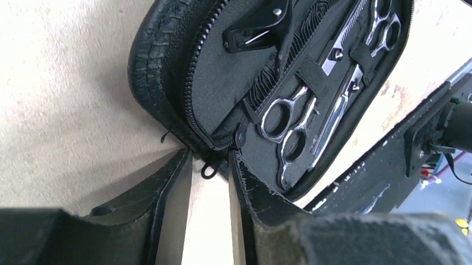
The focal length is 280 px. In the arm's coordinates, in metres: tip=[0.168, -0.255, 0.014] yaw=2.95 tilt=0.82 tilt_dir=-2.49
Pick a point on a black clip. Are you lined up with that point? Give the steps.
Black clip: pixel (263, 31)
Where the gripper would land if lowered vertically: (209, 155)
Gap right in the picture: about 0.017 m
Gap up in the picture: about 0.063 m
Picture right, in the arm's axes = (cos(yaw), sin(yaw)) = (cos(2.95), sin(2.95)) = (-0.982, 0.190)
Picture up, in the arm's axes = (-sin(yaw), cos(yaw)) = (-0.190, -0.982)
Move = gap right * picture right + gap up * picture up = 0.017 * (-0.982, 0.190) + 0.063 * (-0.190, -0.982) = (-0.029, -0.059) m
New position = tip + move = (0.168, -0.255) + (-0.029, -0.059) = (0.139, -0.314) m
Length of the move = sqrt((-0.029)^2 + (-0.059)^2) = 0.066 m
Lined up (within 0.02 m)? 0.066 >= 0.02, so no
